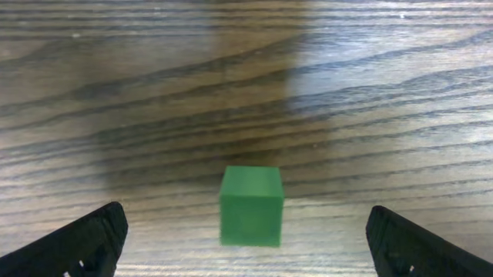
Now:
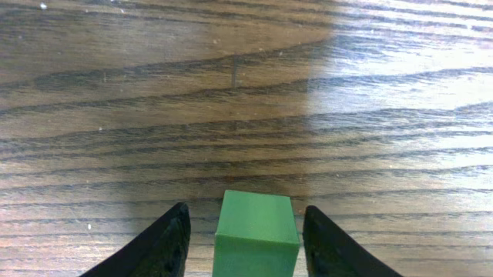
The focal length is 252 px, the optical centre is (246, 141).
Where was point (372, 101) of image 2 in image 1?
[335, 82]
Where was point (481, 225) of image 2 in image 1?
[440, 177]
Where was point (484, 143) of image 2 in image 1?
[430, 108]
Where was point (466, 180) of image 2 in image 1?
[421, 140]
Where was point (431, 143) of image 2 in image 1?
[387, 112]
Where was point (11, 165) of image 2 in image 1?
[57, 161]
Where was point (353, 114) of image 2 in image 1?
[321, 94]
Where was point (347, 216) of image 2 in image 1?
[328, 179]
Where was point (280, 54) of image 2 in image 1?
[257, 53]
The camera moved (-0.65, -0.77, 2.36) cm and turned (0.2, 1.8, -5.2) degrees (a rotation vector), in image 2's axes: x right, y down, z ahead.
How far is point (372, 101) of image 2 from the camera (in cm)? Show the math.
In image 1: (335, 82)
Lens distortion: small
Without the rotation = (335, 82) rotated by (-0.2, -1.8, 5.2) degrees = (331, 91)
Shift in x = 331 - 372 = -41 px
Pixels from centre = 331 - 246 = 85 px
Depth = (focal length * move right - pixels from centre * move ahead) / shift = (252 * (-0.65) - 85 * 2.36) / (-41) = (-163.8 - 200.6) / (-41) = -364.4 / (-41) = 8.9 cm
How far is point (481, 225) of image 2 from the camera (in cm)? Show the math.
In image 1: (440, 177)
Lens distortion: small
Without the rotation = (440, 177) rotated by (-0.2, -1.8, 5.2) degrees = (424, 194)
Shift in x = 424 - 481 = -57 px
Pixels from centre = 424 - 246 = 178 px
Depth = (focal length * move right - pixels from centre * move ahead) / shift = (252 * (-0.65) - 178 * 2.36) / (-57) = (-163.8 - 420.08) / (-57) = -583.88 / (-57) = 10.2 cm
